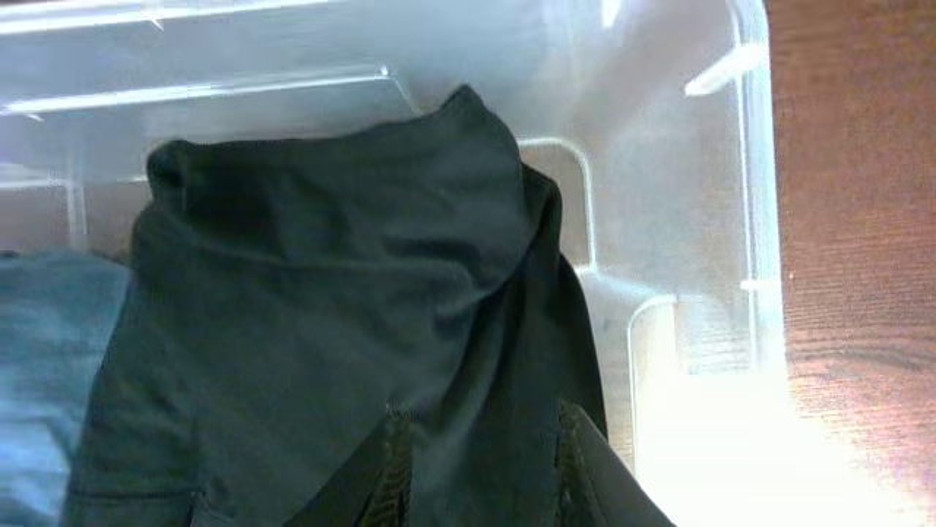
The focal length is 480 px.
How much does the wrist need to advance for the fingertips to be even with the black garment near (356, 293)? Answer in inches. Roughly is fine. Looking down the gripper's axis, the fingertips are behind the black garment near (356, 293) by 4 in.
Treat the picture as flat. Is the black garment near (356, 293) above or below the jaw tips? The black garment near (356, 293) appears above the jaw tips in the picture.
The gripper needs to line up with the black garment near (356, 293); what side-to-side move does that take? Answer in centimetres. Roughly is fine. The left/right displacement of the black garment near (356, 293) relative to the tool tip is 5 cm to the left.
